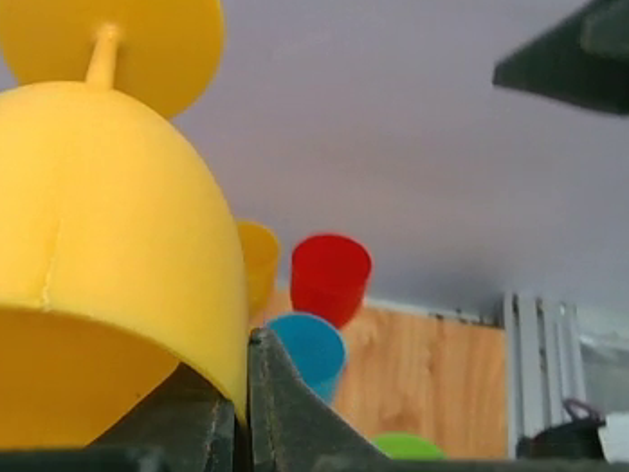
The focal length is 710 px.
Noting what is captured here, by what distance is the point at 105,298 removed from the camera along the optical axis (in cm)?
9.2

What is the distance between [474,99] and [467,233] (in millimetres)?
186

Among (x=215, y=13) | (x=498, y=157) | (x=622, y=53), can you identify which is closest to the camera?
(x=215, y=13)

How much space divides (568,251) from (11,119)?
32.66 inches

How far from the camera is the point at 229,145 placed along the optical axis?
84.3cm

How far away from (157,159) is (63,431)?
66mm

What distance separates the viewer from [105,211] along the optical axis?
10.5 cm

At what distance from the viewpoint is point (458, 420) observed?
0.786m

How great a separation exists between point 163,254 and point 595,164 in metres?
0.751

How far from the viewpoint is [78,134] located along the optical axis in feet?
0.387

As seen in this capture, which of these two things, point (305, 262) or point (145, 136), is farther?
point (305, 262)

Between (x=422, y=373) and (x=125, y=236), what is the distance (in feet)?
2.482

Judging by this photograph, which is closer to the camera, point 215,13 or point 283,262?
point 215,13

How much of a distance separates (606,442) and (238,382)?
1.870 feet

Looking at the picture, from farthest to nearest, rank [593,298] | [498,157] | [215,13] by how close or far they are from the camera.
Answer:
1. [593,298]
2. [498,157]
3. [215,13]

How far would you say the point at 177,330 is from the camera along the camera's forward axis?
0.098m

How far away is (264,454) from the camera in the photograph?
8.0cm

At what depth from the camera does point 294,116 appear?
802 mm

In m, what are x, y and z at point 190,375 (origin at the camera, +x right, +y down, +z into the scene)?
(-0.019, 0.021, 0.104)

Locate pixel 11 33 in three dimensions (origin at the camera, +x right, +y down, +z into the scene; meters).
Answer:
(-0.092, -0.062, 0.207)

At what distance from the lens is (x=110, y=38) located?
20.7 cm

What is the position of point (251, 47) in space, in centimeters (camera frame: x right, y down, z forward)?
(-6.9, -20.1, 75.4)

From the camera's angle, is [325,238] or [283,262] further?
[283,262]
